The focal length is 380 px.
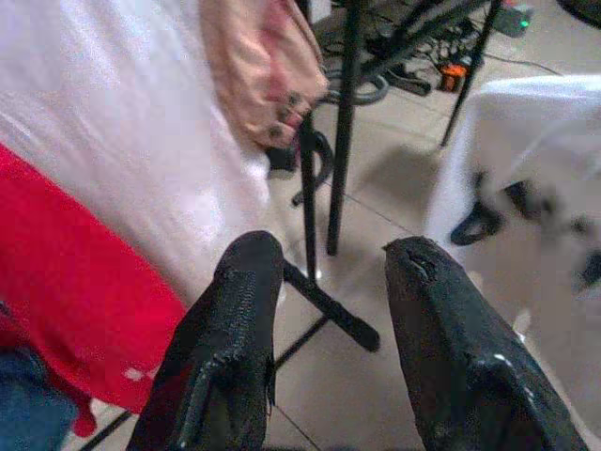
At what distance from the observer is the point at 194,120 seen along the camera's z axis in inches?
12.08

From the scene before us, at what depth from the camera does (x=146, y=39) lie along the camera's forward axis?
262 mm

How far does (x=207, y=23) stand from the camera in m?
0.257

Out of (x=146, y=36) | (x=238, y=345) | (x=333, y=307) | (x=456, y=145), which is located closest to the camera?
(x=238, y=345)

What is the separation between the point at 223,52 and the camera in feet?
0.885

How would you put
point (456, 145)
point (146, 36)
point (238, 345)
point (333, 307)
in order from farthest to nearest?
1. point (333, 307)
2. point (456, 145)
3. point (146, 36)
4. point (238, 345)

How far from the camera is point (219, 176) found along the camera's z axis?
344 mm

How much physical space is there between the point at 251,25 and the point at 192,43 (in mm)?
43

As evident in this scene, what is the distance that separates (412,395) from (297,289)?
2.757 ft

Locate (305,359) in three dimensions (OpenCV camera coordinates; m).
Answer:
(0.004, 0.289, 0.823)

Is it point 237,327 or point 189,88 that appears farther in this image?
point 189,88

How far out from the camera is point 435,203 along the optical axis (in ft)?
1.484

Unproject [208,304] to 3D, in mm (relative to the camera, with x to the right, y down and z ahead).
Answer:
(-17, 14, 68)

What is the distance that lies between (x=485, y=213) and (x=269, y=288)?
41.4cm

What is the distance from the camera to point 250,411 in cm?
6.6

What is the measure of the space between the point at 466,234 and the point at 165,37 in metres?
0.373

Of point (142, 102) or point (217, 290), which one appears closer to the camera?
point (217, 290)

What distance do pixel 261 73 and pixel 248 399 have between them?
0.841ft

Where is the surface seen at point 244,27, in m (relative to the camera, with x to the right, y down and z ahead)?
(-0.040, -0.135, 0.260)

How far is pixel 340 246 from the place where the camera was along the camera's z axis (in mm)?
1014

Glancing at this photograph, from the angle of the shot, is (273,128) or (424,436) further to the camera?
(273,128)

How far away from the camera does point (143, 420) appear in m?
0.057

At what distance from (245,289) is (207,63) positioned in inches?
9.80
